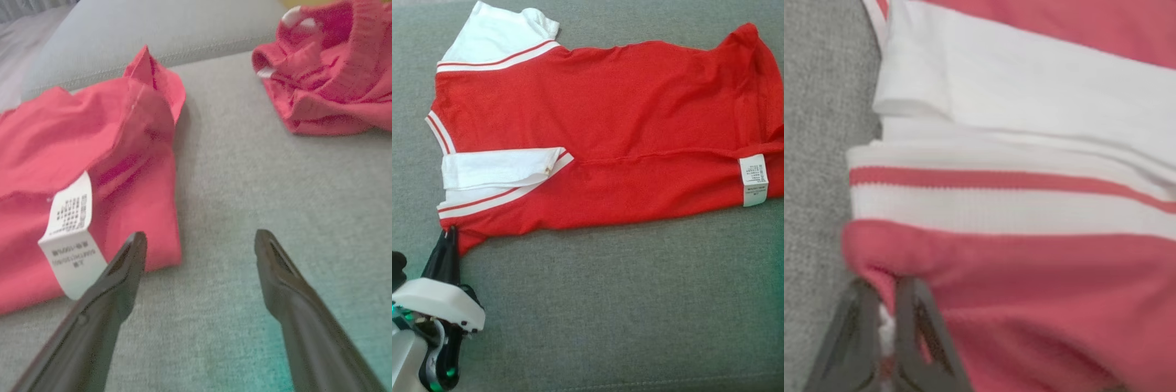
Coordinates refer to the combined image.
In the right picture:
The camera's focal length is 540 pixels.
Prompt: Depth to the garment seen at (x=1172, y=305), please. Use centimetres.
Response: about 11.6 cm

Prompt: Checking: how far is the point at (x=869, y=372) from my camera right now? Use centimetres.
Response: about 7.6 cm

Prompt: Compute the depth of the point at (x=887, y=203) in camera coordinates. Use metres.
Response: about 0.103 m

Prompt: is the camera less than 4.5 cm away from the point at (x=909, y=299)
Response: no

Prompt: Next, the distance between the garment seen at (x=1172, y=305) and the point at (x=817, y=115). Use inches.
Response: about 3.5 in

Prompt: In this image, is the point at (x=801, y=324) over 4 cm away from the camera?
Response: yes

